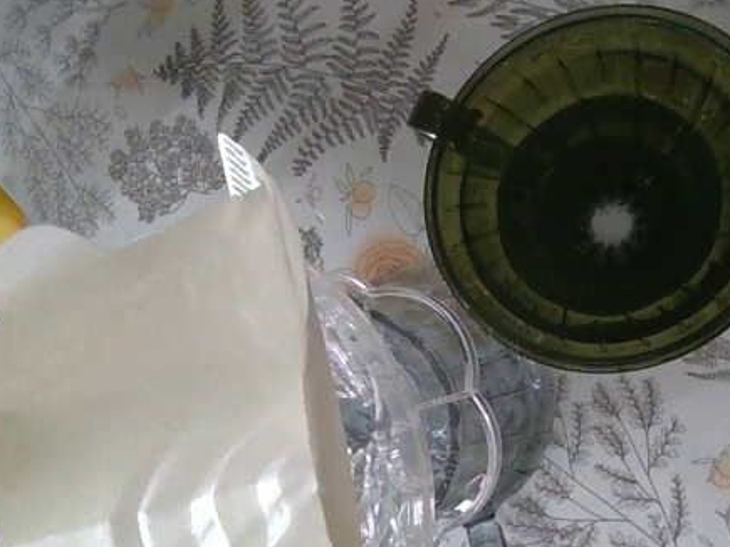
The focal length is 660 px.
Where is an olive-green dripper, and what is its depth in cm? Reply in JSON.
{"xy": [613, 182], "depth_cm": 25.4}
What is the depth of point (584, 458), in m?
0.275
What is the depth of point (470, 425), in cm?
19.1
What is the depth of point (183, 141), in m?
0.336
